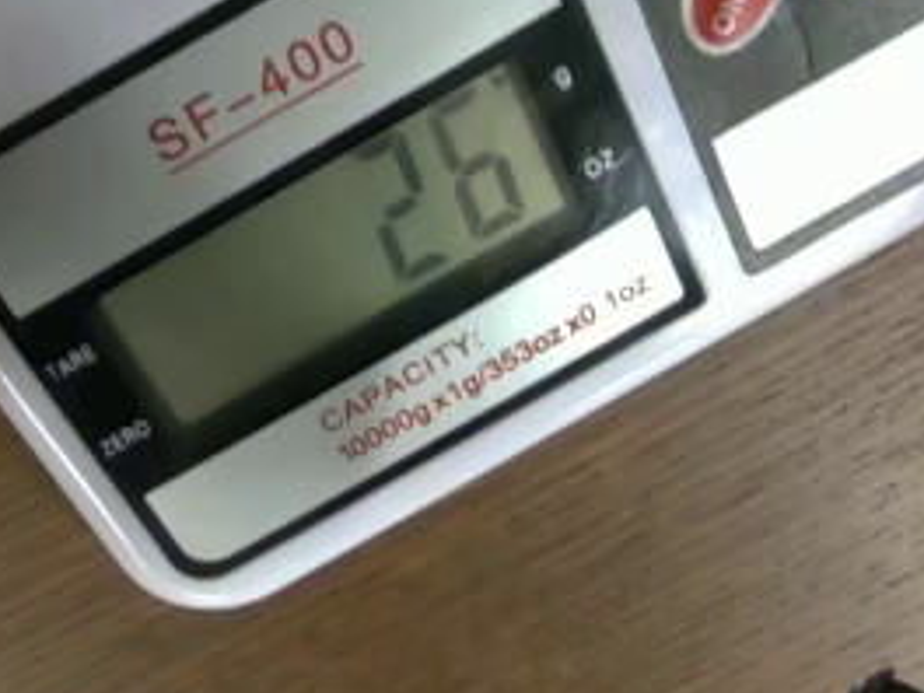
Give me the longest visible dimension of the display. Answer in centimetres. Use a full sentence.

The estimate for the length of the display is 5.0cm.

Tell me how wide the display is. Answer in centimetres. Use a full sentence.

The physical width of the display comes out to 1.7cm.

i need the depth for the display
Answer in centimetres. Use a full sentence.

The depth at the display is 12.1cm.

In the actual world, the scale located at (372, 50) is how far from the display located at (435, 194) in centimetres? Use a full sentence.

The real-world distance between the scale located at (372, 50) and the display located at (435, 194) is approximately 1.7cm.

